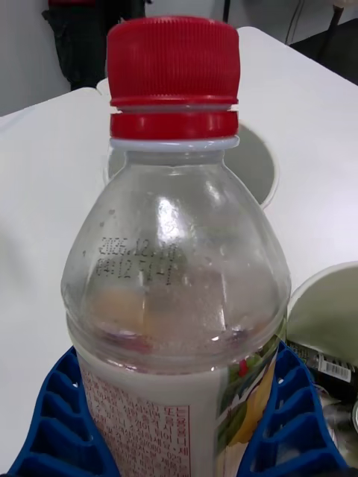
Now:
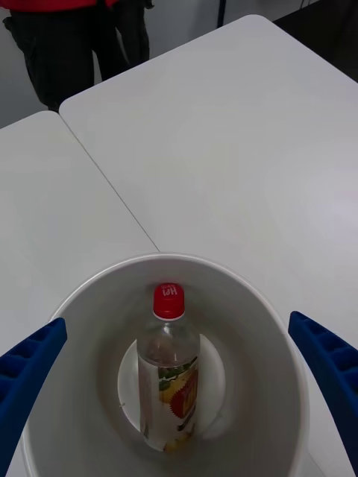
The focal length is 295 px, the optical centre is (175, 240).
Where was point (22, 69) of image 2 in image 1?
[53, 80]
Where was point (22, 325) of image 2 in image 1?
[68, 222]
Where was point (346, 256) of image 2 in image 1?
[321, 179]
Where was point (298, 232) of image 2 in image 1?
[283, 164]
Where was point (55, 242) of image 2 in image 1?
[93, 170]
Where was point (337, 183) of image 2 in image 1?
[313, 133]
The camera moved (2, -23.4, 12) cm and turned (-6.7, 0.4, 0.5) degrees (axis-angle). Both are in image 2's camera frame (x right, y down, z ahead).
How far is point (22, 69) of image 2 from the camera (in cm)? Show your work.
In image 1: (53, 80)
Lens distortion: too large to triangulate
Depth ≈ 119.6 cm
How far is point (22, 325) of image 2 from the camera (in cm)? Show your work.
In image 1: (68, 222)
Lens distortion: small
Corrected for the turn = (68, 222) rotated by (6.7, -0.4, -0.5) degrees = (64, 188)
Parallax in y = 188 − 325 = -137 px
Pixels from centre = 188 − 240 = -52 px
Depth = (focal length × move down − pixels from centre × move ahead) ÷ parallax = (295 × (-23.4) − (-52) × 12) ÷ (-137) = (-6903 − (-624)) ÷ (-137) = -6279 ÷ (-137) = 45.8 cm
